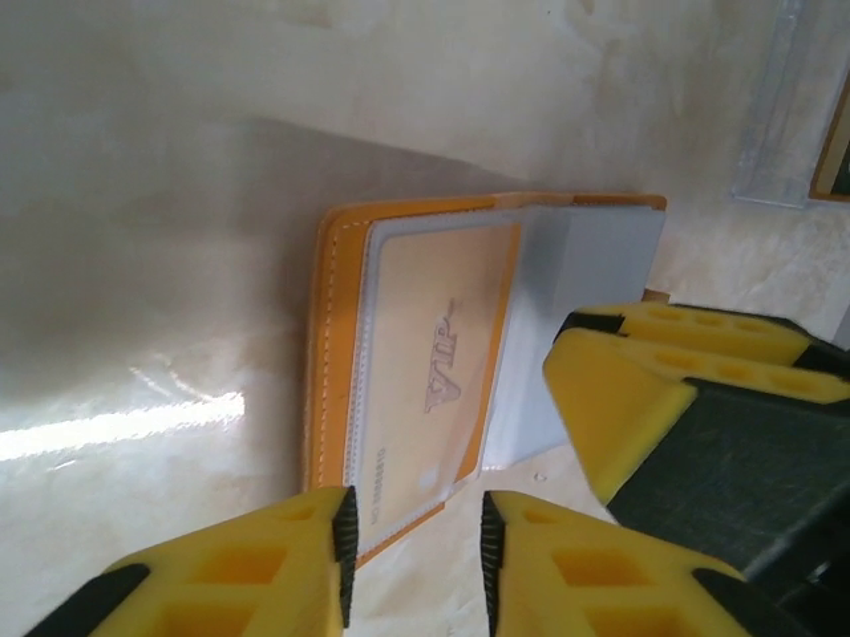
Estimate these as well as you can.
How far does the hand need to go straight ahead to be even with the card holder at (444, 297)? A rough figure will do. Use a full sentence.
Answer: The remaining forward travel before the fingers are even with the card holder is 6 centimetres.
Is the gripper's aim off the card holder by no more than 3 centimetres?
Answer: Yes.
